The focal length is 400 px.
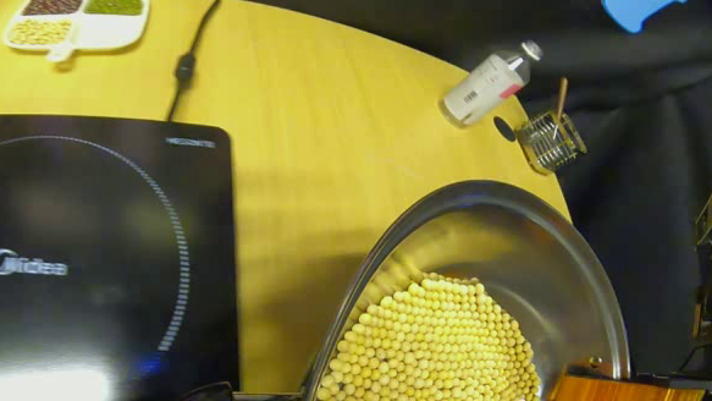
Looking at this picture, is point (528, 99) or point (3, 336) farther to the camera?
point (528, 99)

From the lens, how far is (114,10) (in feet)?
1.129

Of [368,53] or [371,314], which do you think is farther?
[368,53]

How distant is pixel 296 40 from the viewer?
478 mm

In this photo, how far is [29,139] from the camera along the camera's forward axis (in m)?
0.198

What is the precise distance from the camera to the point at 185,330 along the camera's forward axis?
201mm

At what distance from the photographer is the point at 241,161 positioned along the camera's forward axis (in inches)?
13.21

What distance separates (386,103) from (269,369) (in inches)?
15.29

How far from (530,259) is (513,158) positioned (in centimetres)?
45.1

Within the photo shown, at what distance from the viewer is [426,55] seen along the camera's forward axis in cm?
64.0

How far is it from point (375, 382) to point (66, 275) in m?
0.188

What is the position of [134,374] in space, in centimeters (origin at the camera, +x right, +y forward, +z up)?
(-11.9, 17.1, -11.0)

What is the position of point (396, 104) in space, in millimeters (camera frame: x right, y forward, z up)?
(60, 511, 144)

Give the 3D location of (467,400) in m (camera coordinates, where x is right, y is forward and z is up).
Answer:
(0.075, 0.197, -0.124)

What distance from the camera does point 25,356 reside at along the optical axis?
0.457ft

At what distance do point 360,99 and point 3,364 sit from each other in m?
0.468

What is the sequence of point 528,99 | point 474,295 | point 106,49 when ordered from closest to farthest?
point 474,295
point 106,49
point 528,99

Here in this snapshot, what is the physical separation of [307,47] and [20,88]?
34.7cm

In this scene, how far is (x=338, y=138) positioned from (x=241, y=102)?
111mm

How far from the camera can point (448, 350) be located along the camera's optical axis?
0.207m

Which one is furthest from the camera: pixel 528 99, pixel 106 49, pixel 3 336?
pixel 528 99

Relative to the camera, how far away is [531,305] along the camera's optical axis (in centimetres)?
24.8

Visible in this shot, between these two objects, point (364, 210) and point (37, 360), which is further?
point (364, 210)
